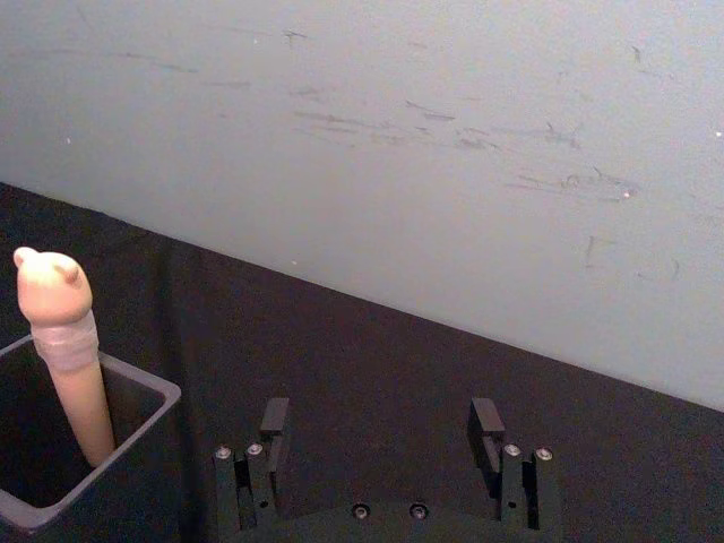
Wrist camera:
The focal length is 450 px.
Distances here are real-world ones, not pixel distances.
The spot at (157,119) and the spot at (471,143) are 12 inches apart.
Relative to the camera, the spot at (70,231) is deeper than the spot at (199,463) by 8 inches.
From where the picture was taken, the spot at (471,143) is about 13 inches away.
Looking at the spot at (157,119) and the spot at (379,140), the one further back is the spot at (157,119).
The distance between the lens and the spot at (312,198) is 16 inches.
